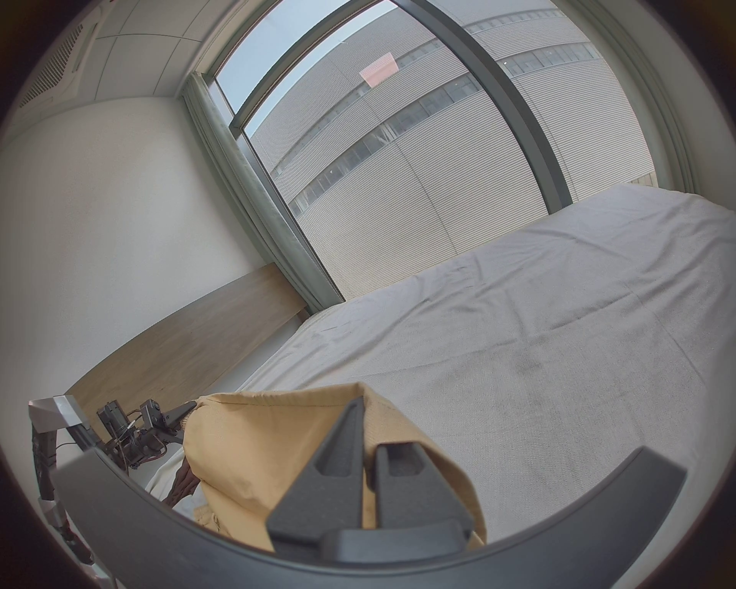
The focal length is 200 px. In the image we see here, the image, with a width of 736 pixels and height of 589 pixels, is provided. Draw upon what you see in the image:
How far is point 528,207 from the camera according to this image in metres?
0.77

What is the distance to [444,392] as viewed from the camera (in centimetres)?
27.9

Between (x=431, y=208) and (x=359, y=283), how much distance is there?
0.63 metres

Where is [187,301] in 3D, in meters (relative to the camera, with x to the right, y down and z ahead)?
(-0.951, 0.031, 0.822)

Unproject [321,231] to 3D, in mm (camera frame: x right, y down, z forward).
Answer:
(-307, -432, 1267)

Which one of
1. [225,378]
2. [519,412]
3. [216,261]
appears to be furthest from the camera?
[216,261]

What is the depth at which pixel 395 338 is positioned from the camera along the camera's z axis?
0.51 meters

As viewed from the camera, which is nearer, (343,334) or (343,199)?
(343,334)

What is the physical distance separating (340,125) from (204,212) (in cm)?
105.1

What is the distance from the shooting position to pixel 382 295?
93.0 cm

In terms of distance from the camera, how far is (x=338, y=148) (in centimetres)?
101.1

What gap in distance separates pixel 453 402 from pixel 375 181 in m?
1.10

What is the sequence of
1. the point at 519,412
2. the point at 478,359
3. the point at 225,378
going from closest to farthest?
the point at 519,412, the point at 478,359, the point at 225,378

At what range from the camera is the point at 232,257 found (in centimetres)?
114.2

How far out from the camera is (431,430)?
0.753 ft

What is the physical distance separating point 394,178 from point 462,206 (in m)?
0.39

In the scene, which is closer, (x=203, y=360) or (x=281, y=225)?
(x=203, y=360)

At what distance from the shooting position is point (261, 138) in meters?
1.13

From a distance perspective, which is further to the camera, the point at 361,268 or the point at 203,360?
the point at 361,268

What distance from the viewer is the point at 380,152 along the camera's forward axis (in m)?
0.94

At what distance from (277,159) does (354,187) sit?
0.67 meters

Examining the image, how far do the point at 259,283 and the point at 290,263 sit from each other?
0.24 metres

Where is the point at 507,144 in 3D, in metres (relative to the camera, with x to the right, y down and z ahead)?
(0.682, -0.737, 0.689)
